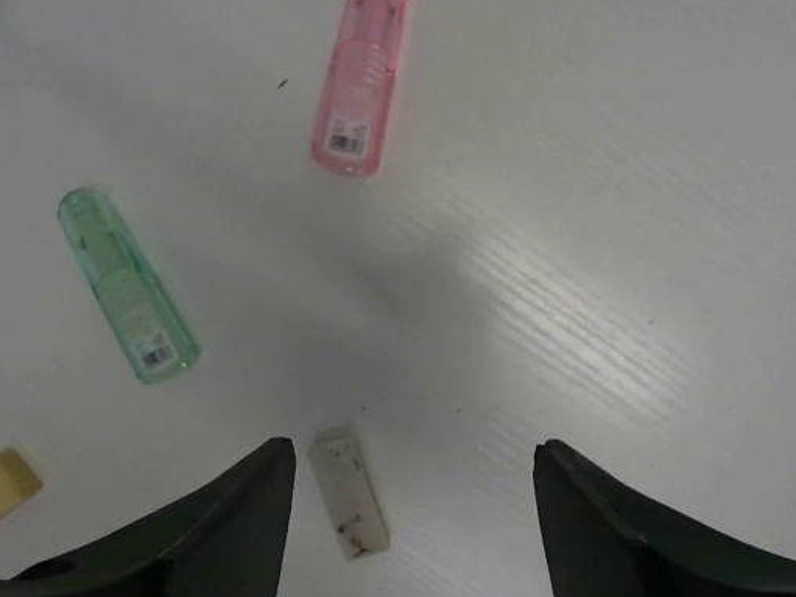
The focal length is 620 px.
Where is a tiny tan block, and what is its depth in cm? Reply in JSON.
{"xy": [5, 480], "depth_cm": 26.4}
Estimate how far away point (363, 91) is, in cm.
23.5
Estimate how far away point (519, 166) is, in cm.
24.9
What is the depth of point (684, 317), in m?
0.258
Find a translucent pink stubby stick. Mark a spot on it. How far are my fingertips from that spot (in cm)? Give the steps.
Where the fingertips would meet: pixel (412, 452), depth ~ 14.9 cm
Translucent pink stubby stick: pixel (348, 137), depth ~ 23.7 cm
Ahead = object depth - fingertip depth = 23.7 - 14.9 = 8.8 cm
Right of the fingertips ~ -2.7 cm
Down from the fingertips ~ -10.9 cm
Total distance = sqrt(ahead**2 + right**2 + down**2) = sqrt(8.8**2 + (-2.7)**2 + (-10.9)**2) = 14.3 cm
